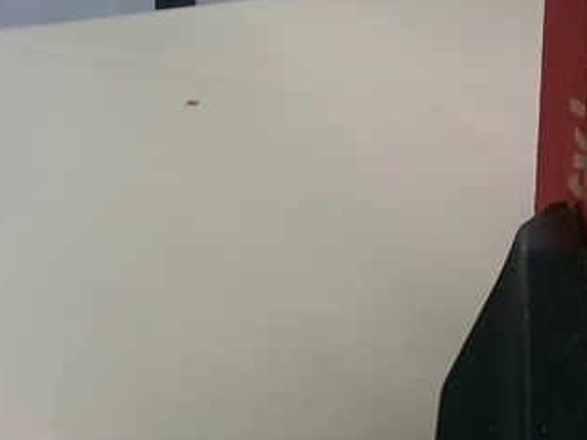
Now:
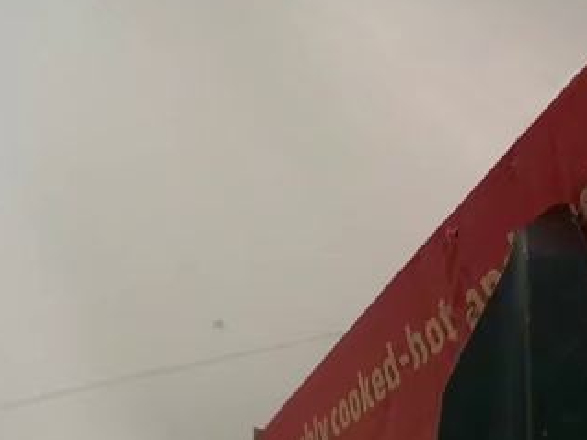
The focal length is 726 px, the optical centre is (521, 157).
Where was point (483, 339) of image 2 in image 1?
on the gripper
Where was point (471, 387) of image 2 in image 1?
on the gripper
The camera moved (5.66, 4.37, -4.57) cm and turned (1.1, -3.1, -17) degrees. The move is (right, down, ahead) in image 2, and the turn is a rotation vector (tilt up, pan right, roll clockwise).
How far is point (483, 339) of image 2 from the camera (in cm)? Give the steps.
Match in image 1: it moves with the camera, so can't triangulate
Depth ≈ 6.7 cm
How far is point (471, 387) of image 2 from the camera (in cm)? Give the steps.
Match in image 1: it moves with the camera, so can't triangulate
Depth ≈ 6.4 cm
